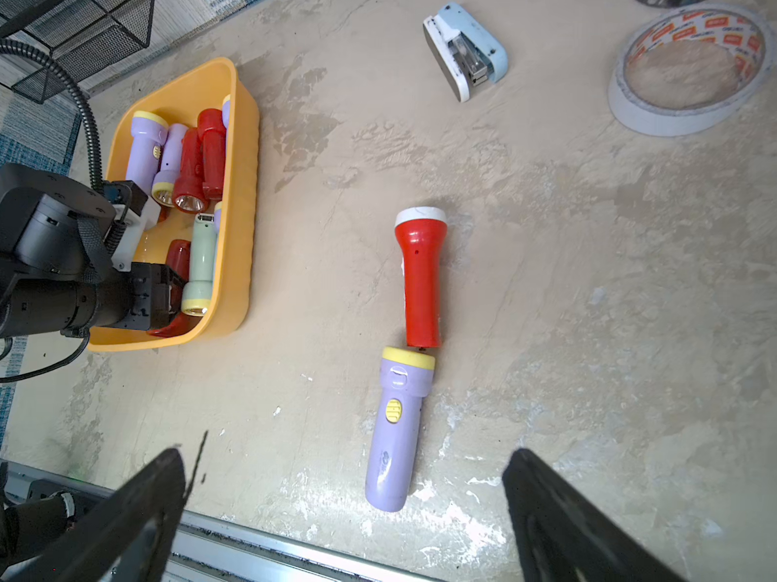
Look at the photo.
Prompt: Set the gripper width for the lilac flashlight at [406, 376]: how wide is it? [m]
Response: 0.035 m

